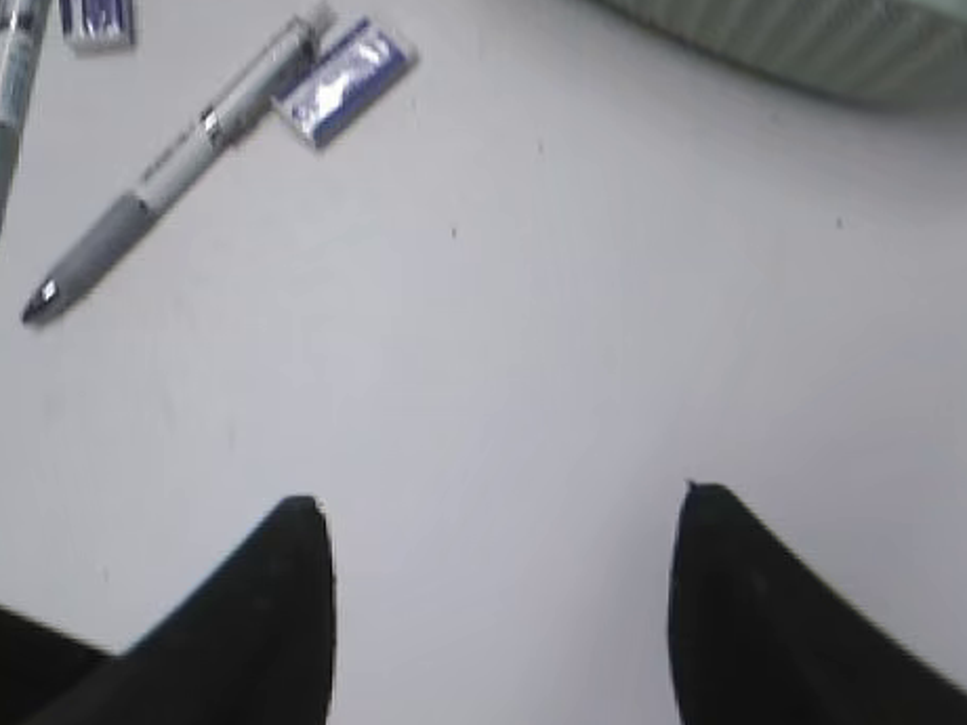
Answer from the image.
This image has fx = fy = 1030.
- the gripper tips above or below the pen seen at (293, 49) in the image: Below.
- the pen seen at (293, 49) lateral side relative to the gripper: Left.
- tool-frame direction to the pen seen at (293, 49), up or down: Up.
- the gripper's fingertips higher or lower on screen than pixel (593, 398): Lower.
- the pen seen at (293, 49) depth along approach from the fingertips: 10.0 in.
